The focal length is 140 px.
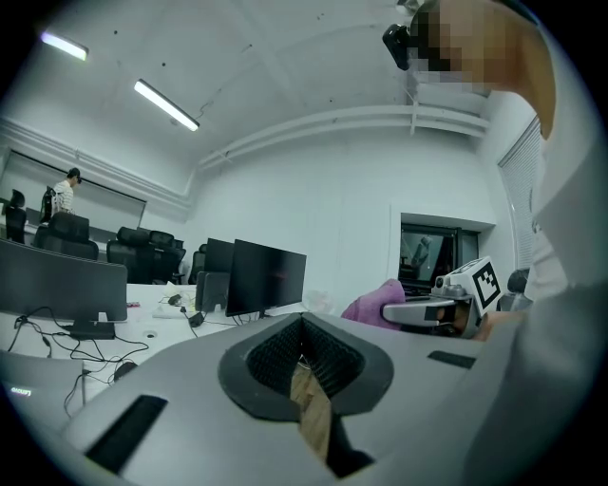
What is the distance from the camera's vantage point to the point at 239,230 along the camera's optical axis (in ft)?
7.274

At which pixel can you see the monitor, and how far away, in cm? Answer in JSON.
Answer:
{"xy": [268, 278], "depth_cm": 79.6}

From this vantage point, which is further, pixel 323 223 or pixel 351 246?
pixel 323 223

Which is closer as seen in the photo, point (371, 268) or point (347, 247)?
point (371, 268)

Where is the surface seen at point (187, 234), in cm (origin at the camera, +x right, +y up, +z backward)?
(-280.8, 21.4, -300.7)

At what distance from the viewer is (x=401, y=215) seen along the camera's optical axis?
131.6cm

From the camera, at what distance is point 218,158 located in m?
2.452

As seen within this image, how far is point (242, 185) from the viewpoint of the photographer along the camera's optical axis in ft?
7.963

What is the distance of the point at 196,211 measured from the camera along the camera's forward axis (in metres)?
3.013

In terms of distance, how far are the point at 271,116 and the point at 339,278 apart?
2765mm

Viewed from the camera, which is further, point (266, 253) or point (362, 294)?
point (362, 294)

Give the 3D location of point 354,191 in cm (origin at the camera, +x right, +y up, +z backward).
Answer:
(61.7, 60.8, -155.5)

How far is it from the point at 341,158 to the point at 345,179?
36.5cm

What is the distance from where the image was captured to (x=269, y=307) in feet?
2.634

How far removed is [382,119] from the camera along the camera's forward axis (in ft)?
4.149

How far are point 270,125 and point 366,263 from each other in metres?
2.759

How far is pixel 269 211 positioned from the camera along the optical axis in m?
2.029

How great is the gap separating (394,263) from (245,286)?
1.274 meters
